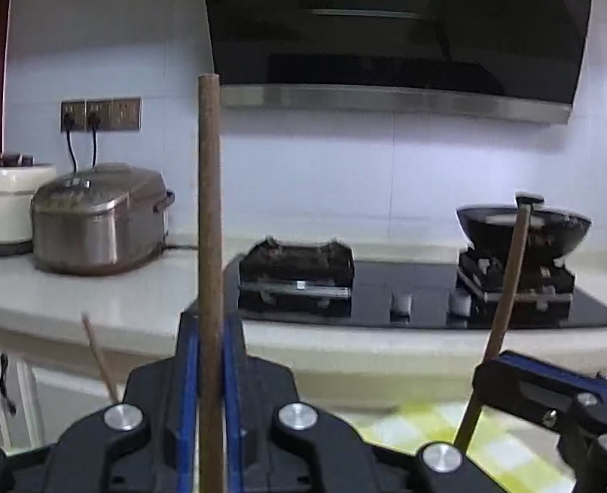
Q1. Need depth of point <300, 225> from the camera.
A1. 1.21 m

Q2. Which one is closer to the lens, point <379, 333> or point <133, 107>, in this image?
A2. point <379, 333>

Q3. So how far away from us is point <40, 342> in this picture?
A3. 0.68 m

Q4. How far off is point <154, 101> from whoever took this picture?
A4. 1.17 m

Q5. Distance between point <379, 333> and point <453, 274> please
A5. 0.41 m

